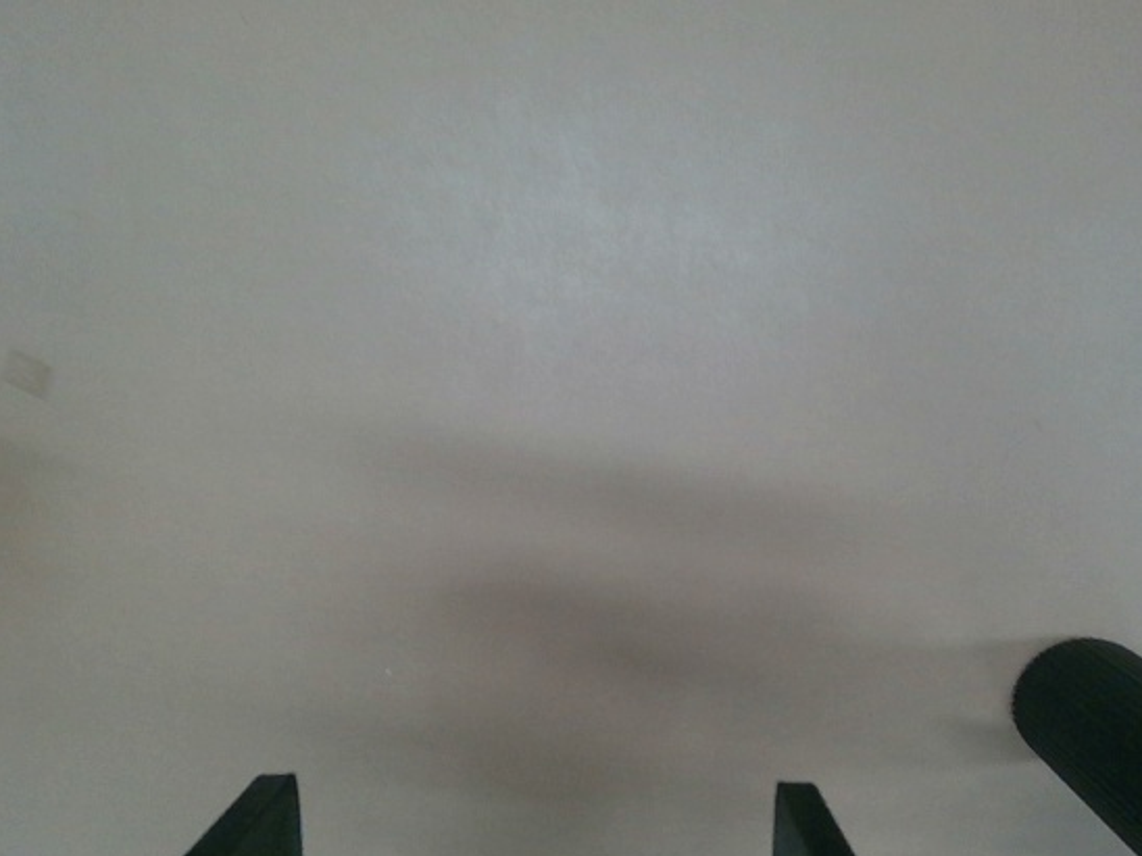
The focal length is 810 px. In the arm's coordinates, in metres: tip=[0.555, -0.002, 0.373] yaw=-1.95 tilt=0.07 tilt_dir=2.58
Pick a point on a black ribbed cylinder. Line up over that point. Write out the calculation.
Black ribbed cylinder: at (1134, 750)
Going straight down, the gripper lands at: (581, 489)
Offset right in the image ≈ 0.313 m
Offset up in the image ≈ -0.135 m
Image right, in the arm's axes = (cos(yaw), sin(yaw)) = (cos(-1.95), sin(-1.95)) = (-0.370, -0.929)
Image up, in the arm's axes = (-sin(yaw), cos(yaw)) = (0.929, -0.370)
Move = offset right × image right + offset up × image up = 0.313 × (-0.370, -0.929) + (-0.135) × (0.929, -0.370) = (-0.241, -0.241) m
Target = tip + move = (0.555, -0.002) + (-0.241, -0.241) = (0.314, -0.243) m
Distance to move = √((-0.241)² + (-0.241)²) = 0.341 m
Lined up to begin with (within 0.02 m)? 0.341 ≥ 0.02, so no
